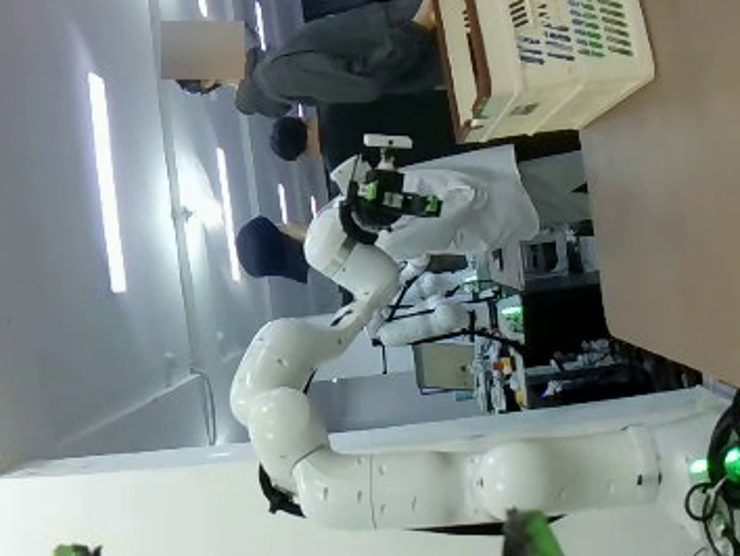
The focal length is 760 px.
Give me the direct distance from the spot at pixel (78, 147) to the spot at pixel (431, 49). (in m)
1.668 m
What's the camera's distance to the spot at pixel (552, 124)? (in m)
1.062 m
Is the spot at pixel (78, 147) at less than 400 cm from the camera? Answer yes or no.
Yes
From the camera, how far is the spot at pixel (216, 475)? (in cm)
191.0 cm
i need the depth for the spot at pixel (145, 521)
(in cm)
191.9 cm
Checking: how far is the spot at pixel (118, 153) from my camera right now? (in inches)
126.7 in
